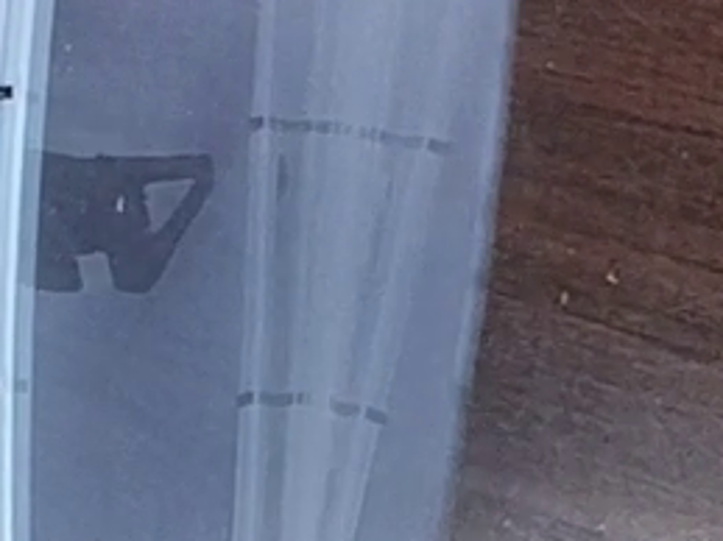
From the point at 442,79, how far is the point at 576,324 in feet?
0.183

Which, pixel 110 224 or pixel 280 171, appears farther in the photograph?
pixel 110 224

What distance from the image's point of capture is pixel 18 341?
0.996 ft

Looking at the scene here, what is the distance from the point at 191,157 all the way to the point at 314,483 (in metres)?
0.091

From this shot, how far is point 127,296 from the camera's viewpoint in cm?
26.4

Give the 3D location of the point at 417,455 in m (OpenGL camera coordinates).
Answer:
(0.012, -0.038, -0.192)

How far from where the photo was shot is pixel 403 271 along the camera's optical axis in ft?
0.637

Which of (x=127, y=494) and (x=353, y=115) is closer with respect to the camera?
(x=353, y=115)

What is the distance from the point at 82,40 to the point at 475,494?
185 millimetres

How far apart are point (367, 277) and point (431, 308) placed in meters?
0.018

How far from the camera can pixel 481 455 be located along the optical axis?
18.3 cm

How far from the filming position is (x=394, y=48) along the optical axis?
196 mm

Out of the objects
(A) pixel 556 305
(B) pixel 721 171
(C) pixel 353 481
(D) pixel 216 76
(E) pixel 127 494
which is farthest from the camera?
(E) pixel 127 494

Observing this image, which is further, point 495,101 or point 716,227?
point 495,101

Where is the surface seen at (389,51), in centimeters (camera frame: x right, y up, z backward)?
(0.6, 4.6, -19.6)

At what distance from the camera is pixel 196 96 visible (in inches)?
9.54

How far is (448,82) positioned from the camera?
18.7 centimetres

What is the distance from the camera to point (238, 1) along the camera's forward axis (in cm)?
23.0

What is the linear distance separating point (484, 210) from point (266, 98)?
0.068 m

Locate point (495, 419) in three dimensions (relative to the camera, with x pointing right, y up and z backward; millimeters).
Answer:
(26, -28, -180)

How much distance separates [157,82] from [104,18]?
3.7 cm

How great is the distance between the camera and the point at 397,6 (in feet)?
0.638

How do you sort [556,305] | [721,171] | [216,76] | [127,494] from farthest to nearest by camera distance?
[127,494] → [216,76] → [556,305] → [721,171]
